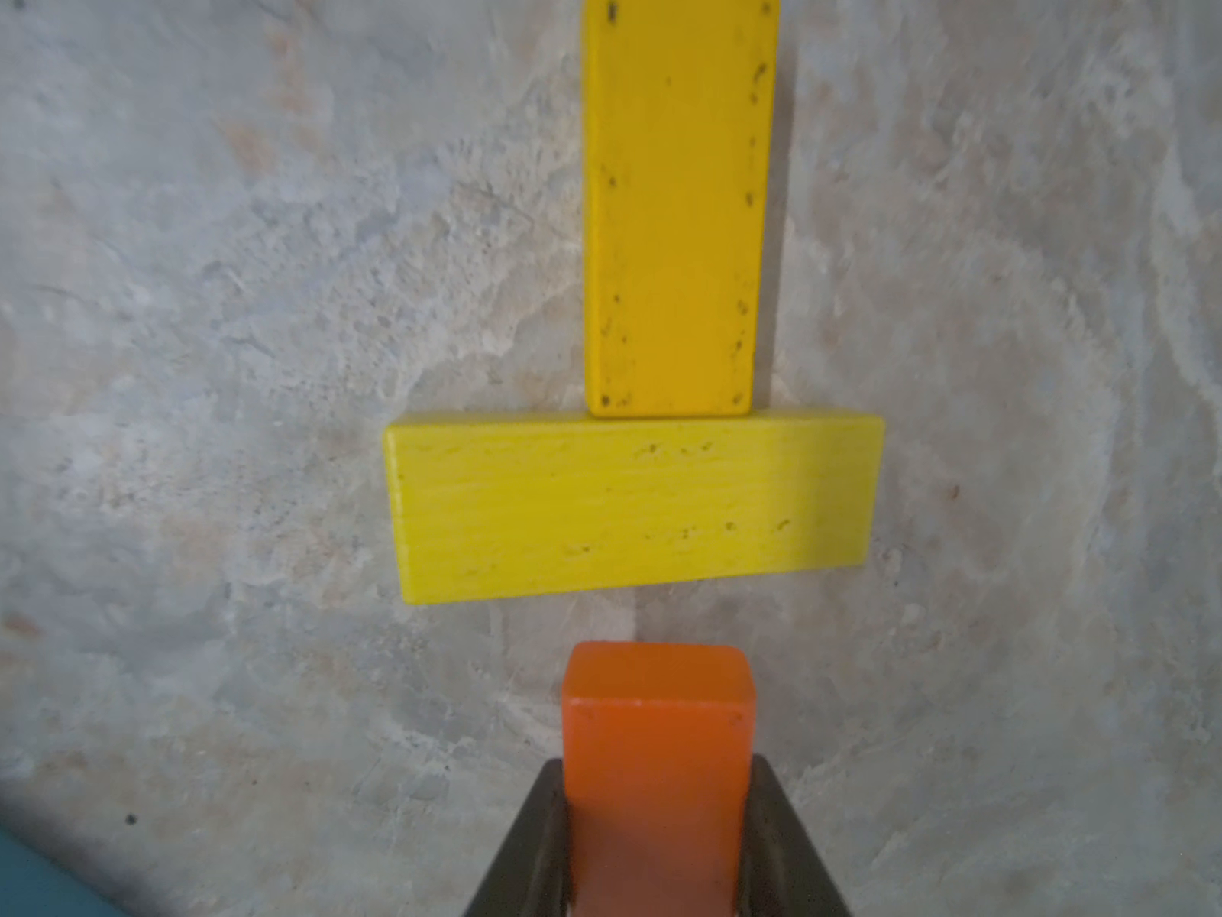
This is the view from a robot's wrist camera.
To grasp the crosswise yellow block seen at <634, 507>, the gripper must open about 29 millimetres.
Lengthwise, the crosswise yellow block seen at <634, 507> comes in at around 91 millimetres.
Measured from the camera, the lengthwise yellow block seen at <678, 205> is 85 millimetres away.
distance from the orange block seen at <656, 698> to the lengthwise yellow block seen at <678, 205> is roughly 74 millimetres
